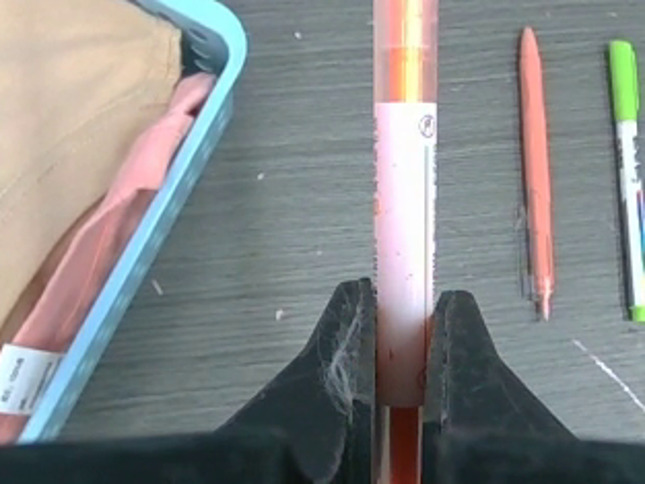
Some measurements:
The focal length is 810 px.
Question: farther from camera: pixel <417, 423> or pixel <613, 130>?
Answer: pixel <613, 130>

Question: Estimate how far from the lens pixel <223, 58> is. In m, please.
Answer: about 0.323 m

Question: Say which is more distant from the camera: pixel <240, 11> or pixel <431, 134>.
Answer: pixel <240, 11>

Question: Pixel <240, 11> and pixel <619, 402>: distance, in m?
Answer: about 0.265 m

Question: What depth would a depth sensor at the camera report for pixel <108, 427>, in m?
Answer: about 0.372 m

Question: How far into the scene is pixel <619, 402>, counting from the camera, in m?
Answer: about 0.381 m

